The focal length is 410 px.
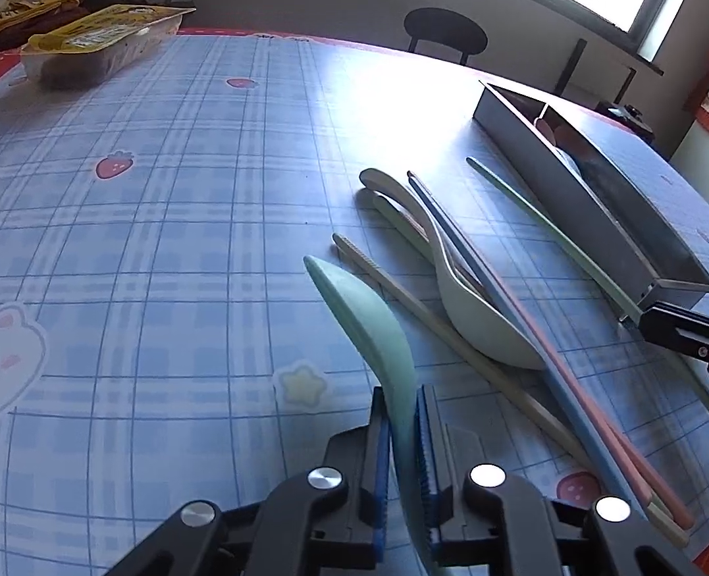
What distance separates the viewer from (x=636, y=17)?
3.905ft

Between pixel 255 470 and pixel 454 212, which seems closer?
pixel 255 470

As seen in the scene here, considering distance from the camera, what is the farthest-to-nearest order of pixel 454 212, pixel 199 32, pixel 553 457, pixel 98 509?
pixel 199 32, pixel 454 212, pixel 553 457, pixel 98 509

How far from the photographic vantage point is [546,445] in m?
0.143

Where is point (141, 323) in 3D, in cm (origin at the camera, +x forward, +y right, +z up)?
(14.3, -8.4, -1.3)

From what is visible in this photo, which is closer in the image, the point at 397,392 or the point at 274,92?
the point at 397,392

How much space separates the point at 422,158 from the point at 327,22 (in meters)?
1.056

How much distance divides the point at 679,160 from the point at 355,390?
212.7cm

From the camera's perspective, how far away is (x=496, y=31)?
1.140m

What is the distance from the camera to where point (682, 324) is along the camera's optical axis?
15.2cm

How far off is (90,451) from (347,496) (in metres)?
0.092

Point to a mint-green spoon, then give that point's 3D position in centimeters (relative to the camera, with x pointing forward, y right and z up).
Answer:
[363,312], at (11.3, 0.3, -0.7)

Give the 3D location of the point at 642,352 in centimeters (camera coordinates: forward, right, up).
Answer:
(19.5, 17.1, -3.8)

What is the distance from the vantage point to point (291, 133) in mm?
266

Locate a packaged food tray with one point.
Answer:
[103,35]

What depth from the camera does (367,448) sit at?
89 millimetres

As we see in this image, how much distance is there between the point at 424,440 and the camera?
0.300 feet

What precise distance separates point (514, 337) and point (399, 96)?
30.9 centimetres

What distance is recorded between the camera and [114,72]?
288 millimetres
